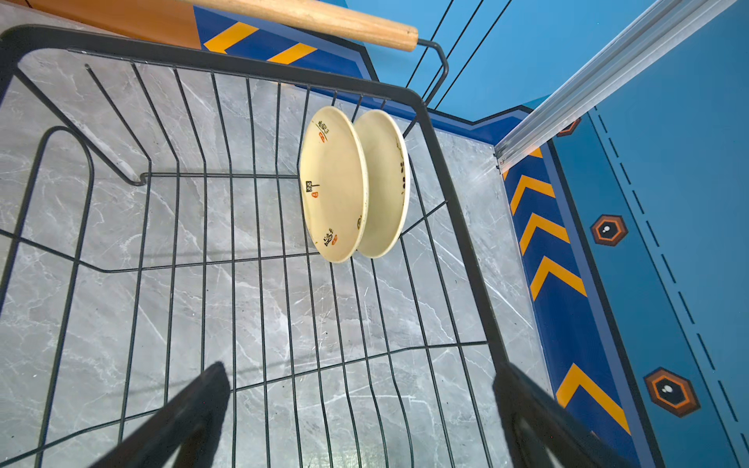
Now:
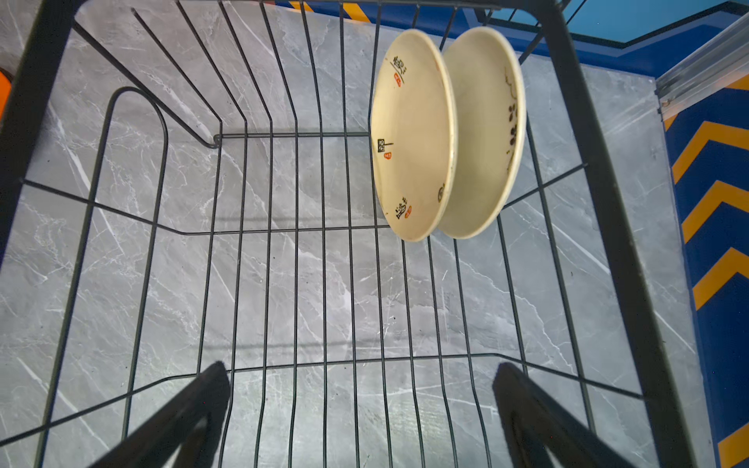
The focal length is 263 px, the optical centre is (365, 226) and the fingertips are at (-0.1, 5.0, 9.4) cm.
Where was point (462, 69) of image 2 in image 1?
[368, 134]
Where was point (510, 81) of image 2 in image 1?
[399, 147]
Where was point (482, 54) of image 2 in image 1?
[380, 126]
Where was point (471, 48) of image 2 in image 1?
[373, 121]
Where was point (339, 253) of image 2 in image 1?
[274, 280]
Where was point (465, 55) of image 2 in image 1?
[369, 125]
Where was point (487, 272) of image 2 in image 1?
[398, 285]
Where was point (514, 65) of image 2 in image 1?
[400, 138]
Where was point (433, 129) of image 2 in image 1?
[349, 175]
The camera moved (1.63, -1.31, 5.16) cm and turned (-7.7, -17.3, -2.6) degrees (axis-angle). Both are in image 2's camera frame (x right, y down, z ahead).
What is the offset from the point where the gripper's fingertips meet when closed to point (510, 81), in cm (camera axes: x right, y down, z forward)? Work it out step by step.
In image 1: (399, 147)
Lens distortion: small
With the camera's turn undone = (399, 147) rotated by (7.7, 17.3, 2.6) degrees = (496, 100)
Disparity in y = 100 − 81 = 19 px
Pixels from centre = 100 − 226 = -126 px
Depth = (focal length × move down − pixels from centre × move ahead) / disparity = (263 × (-1.31) − (-126) × 5.16) / 19 = (-344.53 − (-650.16)) / 19 = 305.63 / 19 = 16.1 cm
Right of the camera ≈ 8.9 cm
Down from the camera ≈ -8.3 cm
From the fingertips = (right, down, depth) − fingertips = (8.9, -8.3, 16.1) − (-0.1, 5.0, 9.4) = (9.0, -13.3, 6.7) cm
Would the fingertips close on that exact spot? no
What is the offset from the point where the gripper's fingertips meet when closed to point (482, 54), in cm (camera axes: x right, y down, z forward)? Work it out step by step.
In image 1: (380, 126)
Lens distortion: small
With the camera's turn undone = (380, 126) rotated by (7.7, 17.3, 2.6) degrees = (474, 77)
Disparity in y = 77 − 54 = 23 px
Pixels from centre = 77 − 226 = -149 px
Depth = (focal length × move down − pixels from centre × move ahead) / disparity = (263 × (-1.31) − (-149) × 5.16) / 23 = (-344.53 − (-768.84)) / 23 = 424.31 / 23 = 18.4 cm
Right of the camera ≈ 8.2 cm
Down from the camera ≈ -11.3 cm
From the fingertips = (right, down, depth) − fingertips = (8.2, -11.3, 18.4) − (-0.1, 5.0, 9.4) = (8.3, -16.3, 9.0) cm
Would the fingertips close on that exact spot? no
